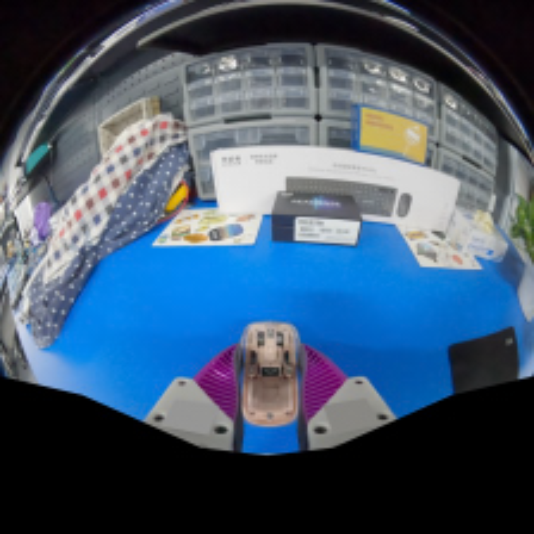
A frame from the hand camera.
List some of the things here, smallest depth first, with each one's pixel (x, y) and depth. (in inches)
1. yellow blue box: [373, 129], 10.5 in
2. sticker sheet: [430, 249], 12.3 in
3. black box: [299, 218], 12.4 in
4. clear plastic drawer cabinet: [334, 134], 13.4 in
5. clear plastic drawer cabinet: [272, 132], 14.3 in
6. white keyboard box: [246, 179], 14.9 in
7. sticker sheet: [191, 227], 16.2 in

